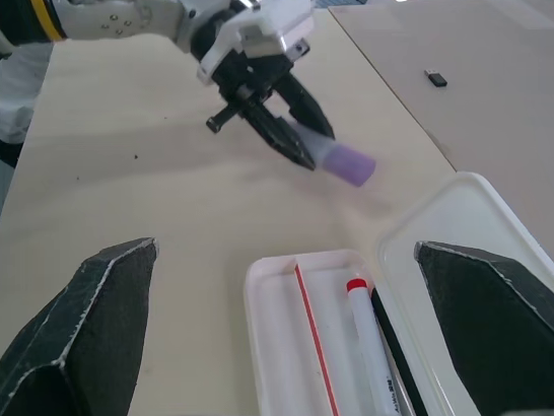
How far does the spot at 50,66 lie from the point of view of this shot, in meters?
0.473
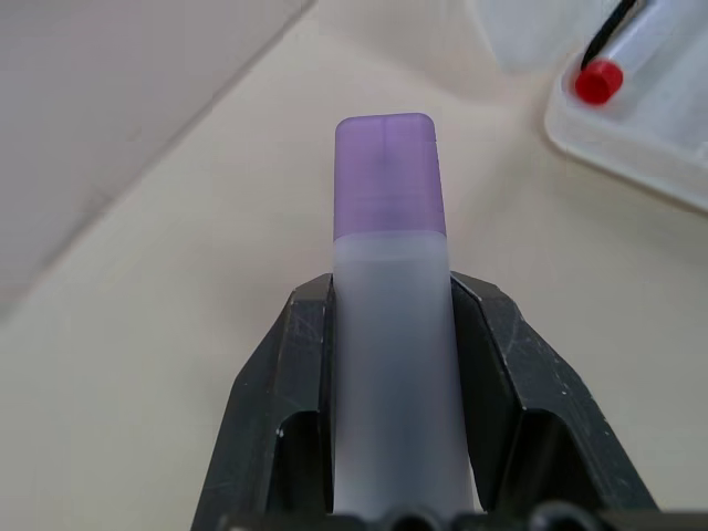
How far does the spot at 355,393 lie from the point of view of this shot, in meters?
0.080
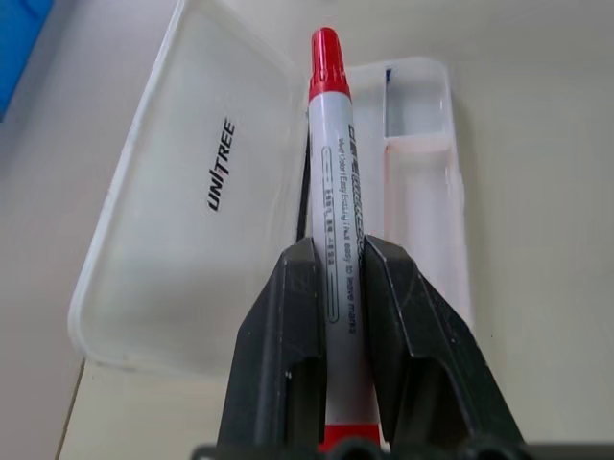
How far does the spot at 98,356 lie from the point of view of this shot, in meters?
0.129
